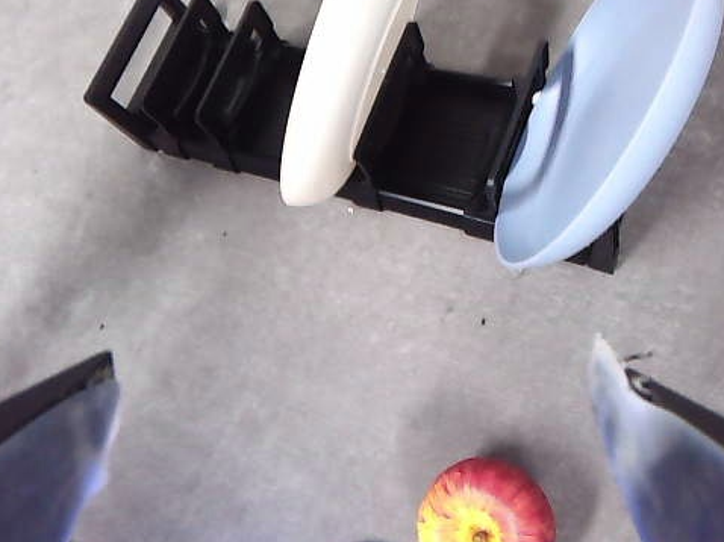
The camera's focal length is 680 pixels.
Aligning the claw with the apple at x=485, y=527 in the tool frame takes 6.3 cm right and 19.0 cm down.
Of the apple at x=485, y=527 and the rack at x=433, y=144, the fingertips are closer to the apple.
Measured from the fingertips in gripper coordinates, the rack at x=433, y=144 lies 5.3 cm right, 4.2 cm down and 37.1 cm forward.
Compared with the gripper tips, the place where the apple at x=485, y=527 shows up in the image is lower.
